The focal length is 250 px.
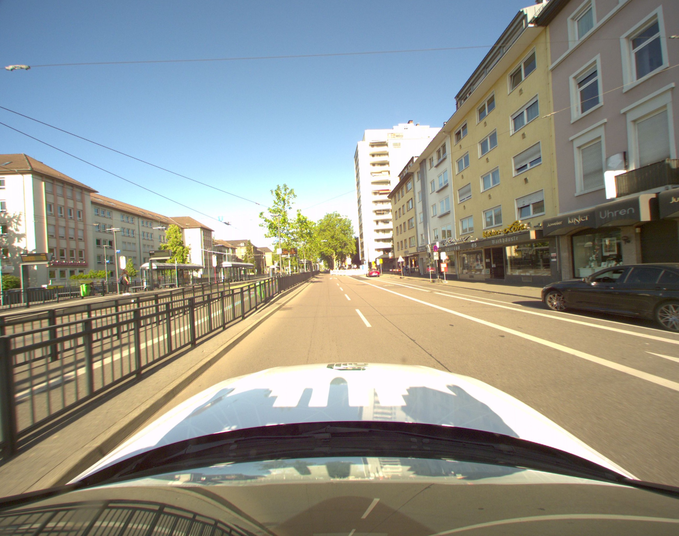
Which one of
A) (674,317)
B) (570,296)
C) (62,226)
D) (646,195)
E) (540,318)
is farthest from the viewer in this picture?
(62,226)

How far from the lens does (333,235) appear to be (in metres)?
78.8

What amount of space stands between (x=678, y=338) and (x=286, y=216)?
69.1 feet

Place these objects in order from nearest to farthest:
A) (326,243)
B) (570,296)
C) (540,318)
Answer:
(540,318) < (570,296) < (326,243)

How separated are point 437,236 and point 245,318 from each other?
2587 centimetres

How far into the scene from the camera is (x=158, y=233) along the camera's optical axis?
70054mm

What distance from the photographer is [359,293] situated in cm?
1600

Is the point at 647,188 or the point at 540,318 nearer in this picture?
the point at 540,318

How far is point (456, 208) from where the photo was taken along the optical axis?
79.6ft

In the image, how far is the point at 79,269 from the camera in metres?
41.4

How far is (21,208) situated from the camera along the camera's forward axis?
116 ft

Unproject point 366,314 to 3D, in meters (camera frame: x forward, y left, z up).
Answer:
(8.48, -0.74, -1.59)

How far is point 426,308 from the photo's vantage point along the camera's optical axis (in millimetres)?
9458

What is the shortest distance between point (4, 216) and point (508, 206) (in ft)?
201

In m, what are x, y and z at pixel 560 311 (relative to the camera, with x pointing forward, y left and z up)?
(7.97, -6.78, -1.41)

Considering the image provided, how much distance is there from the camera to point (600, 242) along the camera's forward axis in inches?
513

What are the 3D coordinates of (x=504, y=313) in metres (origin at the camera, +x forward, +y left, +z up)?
(7.94, -5.02, -1.46)

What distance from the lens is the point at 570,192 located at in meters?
13.1

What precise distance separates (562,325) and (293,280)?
615 inches

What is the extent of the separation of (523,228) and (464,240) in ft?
19.9

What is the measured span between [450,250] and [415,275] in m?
13.0

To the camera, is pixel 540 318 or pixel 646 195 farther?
pixel 646 195
